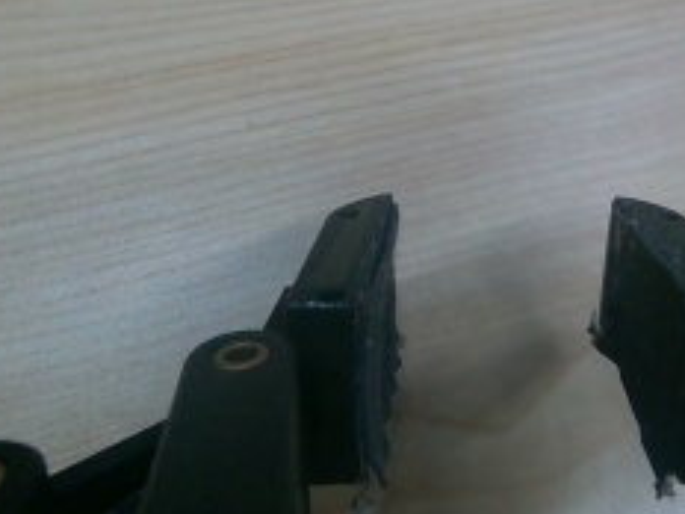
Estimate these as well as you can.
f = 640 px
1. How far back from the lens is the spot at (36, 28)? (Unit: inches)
Approximately 5.4 inches
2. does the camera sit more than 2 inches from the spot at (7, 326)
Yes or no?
Yes
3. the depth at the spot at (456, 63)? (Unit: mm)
Approximately 132 millimeters
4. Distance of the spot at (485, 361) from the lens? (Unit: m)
Approximately 0.111 meters
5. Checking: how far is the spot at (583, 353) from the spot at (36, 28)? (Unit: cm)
Approximately 12.4 centimeters
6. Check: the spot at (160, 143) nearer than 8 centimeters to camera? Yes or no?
No
